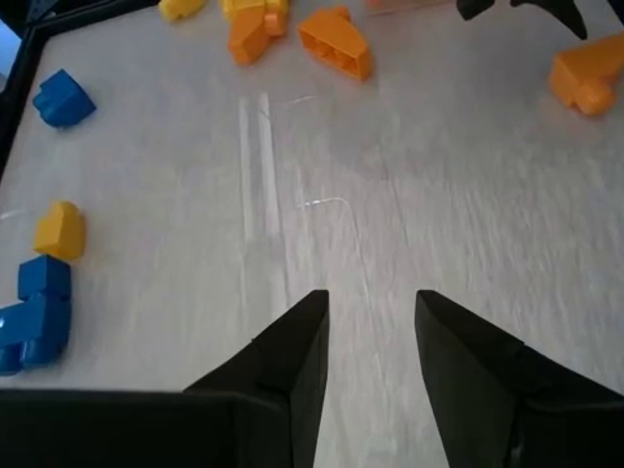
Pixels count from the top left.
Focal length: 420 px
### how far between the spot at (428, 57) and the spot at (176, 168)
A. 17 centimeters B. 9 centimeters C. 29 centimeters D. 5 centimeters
C

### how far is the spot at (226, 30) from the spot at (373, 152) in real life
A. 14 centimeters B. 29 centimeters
B

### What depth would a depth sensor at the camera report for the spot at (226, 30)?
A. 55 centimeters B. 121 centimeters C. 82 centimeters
A

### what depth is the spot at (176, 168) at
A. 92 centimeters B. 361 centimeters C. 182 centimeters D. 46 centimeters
D

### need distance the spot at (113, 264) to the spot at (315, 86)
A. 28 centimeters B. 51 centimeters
A

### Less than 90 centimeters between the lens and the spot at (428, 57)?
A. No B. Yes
B

